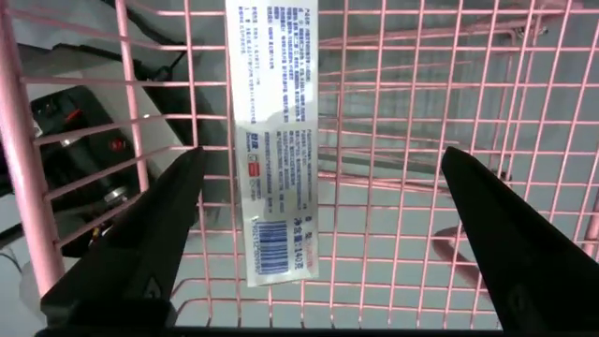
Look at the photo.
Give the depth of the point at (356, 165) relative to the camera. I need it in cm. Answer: 81.8cm
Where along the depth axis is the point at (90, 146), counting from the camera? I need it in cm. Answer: 63.9cm
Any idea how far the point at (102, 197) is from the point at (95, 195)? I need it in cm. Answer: 1.9cm
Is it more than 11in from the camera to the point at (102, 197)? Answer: yes
